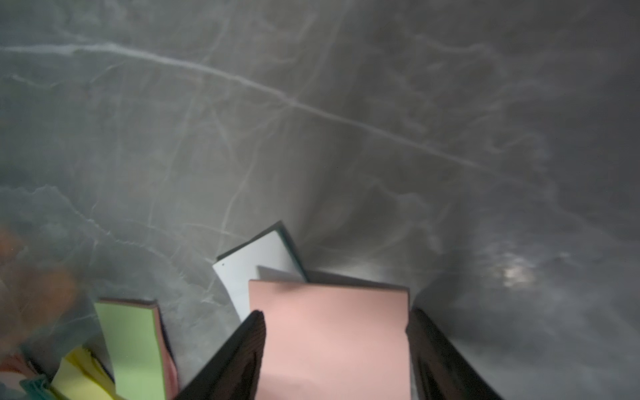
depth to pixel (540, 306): 8 centimetres
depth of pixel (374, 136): 9 centimetres
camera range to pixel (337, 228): 10 centimetres
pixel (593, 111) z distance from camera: 6 centimetres
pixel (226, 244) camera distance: 12 centimetres
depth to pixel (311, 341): 11 centimetres
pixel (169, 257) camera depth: 14 centimetres
